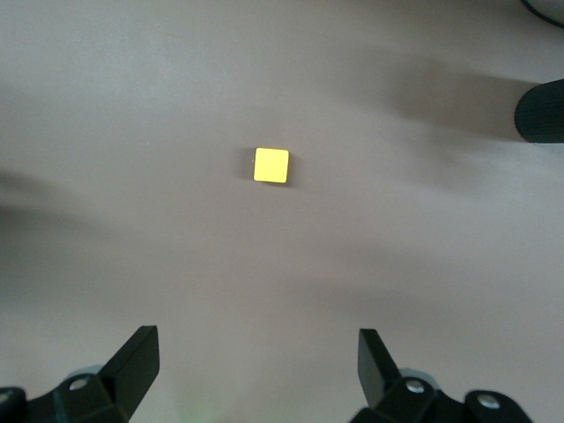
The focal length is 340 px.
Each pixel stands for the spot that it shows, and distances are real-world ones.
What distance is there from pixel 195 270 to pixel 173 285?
5.0cm

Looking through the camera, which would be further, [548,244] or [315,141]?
[548,244]

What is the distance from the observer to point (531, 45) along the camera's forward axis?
0.544 metres

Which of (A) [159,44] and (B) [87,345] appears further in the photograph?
(B) [87,345]

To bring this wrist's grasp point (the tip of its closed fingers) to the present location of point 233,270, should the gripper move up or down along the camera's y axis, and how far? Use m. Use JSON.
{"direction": "down", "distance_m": 0.043}

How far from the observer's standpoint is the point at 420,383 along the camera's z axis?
0.103 m

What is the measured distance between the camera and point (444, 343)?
645 mm

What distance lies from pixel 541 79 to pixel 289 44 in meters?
0.418

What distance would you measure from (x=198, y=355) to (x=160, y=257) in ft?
0.658

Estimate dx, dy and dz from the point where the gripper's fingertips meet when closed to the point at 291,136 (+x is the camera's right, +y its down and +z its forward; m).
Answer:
(0.022, -0.186, 0.398)

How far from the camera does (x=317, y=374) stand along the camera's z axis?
650 millimetres

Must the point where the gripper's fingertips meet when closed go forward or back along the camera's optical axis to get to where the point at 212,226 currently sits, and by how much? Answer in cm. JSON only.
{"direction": "forward", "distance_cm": 42.3}

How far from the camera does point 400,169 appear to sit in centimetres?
57.8

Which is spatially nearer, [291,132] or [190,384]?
[291,132]

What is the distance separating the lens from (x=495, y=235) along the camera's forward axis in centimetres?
60.6

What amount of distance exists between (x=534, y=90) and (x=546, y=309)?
40.4 cm

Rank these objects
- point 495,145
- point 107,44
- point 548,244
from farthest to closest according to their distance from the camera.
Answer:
point 548,244, point 495,145, point 107,44

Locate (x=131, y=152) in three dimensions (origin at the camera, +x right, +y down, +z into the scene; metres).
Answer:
(-0.251, -0.099, 0.559)

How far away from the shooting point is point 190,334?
2.053ft

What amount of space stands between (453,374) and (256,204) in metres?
0.507

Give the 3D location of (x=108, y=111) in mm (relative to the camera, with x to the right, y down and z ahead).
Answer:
(-283, -163, 545)

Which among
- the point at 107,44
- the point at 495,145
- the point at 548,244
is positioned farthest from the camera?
the point at 548,244

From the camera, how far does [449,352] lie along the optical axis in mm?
649

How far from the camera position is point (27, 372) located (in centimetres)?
63.2

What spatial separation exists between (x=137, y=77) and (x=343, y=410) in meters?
0.711

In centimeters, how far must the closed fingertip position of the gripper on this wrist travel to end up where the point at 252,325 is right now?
48.7

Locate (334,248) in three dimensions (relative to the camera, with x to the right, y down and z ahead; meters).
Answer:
(0.088, 0.062, 0.602)
